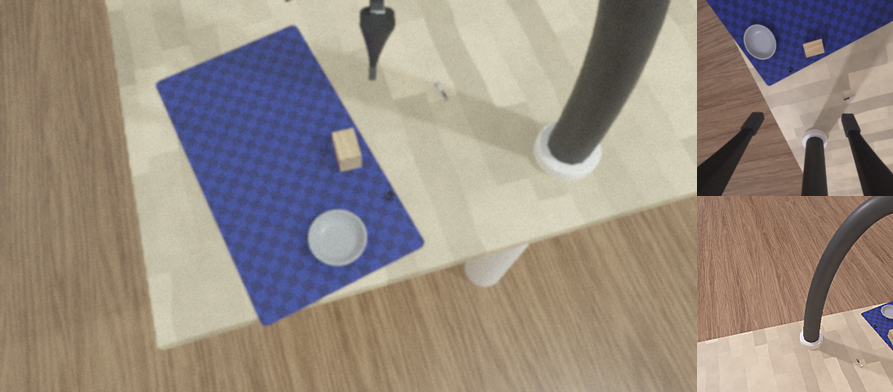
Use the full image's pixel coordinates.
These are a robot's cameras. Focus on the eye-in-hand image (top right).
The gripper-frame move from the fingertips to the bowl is 130 millimetres left, 38 millimetres up and 262 millimetres forward.
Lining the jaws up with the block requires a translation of 8 millimetres right and 28 millimetres up.
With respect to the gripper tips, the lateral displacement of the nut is 60 millimetres left.
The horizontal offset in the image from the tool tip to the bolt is 118 millimetres right.
